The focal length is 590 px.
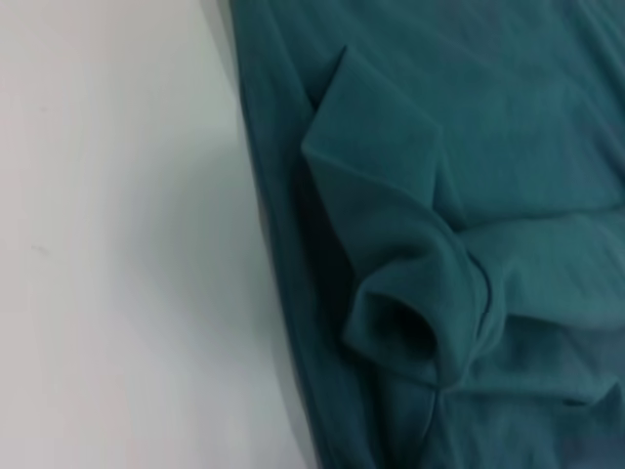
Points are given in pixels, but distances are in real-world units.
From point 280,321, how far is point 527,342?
11.0cm

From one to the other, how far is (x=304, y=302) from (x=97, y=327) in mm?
70

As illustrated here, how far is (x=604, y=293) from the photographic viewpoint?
258 mm

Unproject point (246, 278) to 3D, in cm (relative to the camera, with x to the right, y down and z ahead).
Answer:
(-2.1, 1.4, 20.7)

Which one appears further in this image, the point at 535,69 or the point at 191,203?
the point at 535,69

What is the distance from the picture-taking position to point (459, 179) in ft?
0.972

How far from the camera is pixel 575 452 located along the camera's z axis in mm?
262

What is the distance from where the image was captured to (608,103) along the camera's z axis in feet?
1.372

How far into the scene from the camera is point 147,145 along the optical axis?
0.206 m

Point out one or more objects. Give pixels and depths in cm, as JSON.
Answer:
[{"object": "rolled sleeve cuff", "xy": [400, 333], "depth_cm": 19.4}]

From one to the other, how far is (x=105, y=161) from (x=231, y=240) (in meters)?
0.049

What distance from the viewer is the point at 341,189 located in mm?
202

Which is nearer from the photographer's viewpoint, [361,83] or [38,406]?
[38,406]

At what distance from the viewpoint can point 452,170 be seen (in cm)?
29.6

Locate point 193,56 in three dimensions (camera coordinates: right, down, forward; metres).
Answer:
(-0.044, -0.071, 0.232)

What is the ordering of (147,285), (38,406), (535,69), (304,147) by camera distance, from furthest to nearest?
(535,69) → (304,147) → (147,285) → (38,406)

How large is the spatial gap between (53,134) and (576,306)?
0.200 meters

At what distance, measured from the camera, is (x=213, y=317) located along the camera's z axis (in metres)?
0.194
